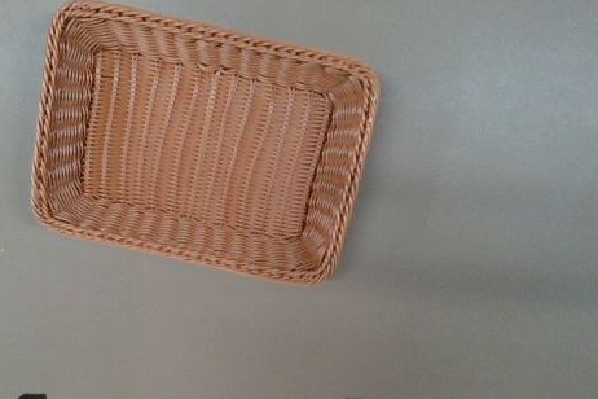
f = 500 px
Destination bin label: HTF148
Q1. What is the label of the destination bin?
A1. The destination bin label is HTF148.

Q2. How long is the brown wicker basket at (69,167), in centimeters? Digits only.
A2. 35

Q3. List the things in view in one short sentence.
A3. There is a brown woven basket on a grey surface, with small dark shapes at the bottom edge.

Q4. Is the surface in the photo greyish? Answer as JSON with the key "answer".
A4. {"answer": "yes"}

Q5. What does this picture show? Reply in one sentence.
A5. An empty, rectangular brown woven basket sits on a plain grey surface, seen from above.

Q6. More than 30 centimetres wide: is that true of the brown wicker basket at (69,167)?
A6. no

